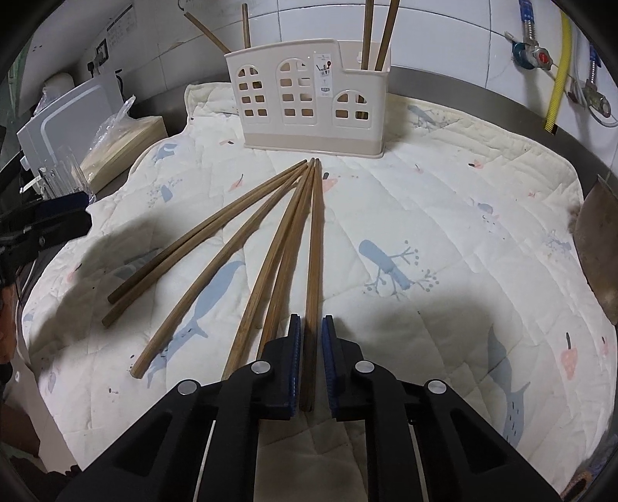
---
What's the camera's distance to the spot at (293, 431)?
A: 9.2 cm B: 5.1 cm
A
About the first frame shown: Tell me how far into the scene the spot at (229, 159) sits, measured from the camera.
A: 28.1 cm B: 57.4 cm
A
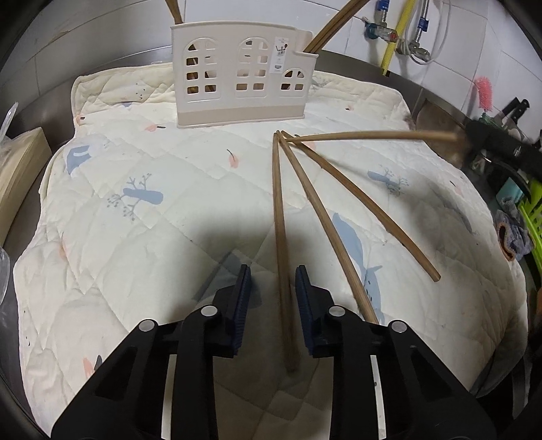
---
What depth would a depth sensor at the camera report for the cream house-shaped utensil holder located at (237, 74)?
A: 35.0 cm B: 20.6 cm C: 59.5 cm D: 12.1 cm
B
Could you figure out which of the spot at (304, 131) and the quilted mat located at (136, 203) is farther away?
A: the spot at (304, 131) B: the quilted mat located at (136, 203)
A
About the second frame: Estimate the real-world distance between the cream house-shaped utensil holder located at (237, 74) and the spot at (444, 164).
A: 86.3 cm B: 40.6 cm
B
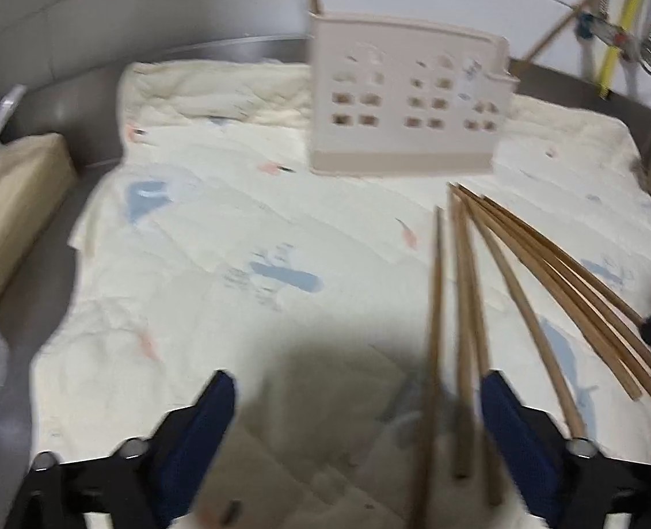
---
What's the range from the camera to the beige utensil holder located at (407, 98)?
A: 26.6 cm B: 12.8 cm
A
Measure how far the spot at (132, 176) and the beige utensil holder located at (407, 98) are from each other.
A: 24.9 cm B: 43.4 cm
A
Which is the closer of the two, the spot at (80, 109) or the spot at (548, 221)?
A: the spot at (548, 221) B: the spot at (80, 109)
A
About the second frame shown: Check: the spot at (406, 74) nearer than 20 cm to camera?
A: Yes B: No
B
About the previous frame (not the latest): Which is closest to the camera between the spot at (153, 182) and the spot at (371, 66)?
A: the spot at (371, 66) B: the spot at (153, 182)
B
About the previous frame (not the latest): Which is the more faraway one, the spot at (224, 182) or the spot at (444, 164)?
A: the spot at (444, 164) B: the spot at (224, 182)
A
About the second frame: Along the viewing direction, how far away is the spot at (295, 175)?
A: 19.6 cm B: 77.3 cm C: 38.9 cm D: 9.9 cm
A
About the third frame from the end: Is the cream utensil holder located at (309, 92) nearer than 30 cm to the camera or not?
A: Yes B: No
A
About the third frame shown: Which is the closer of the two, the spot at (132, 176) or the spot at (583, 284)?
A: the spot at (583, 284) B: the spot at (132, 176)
A
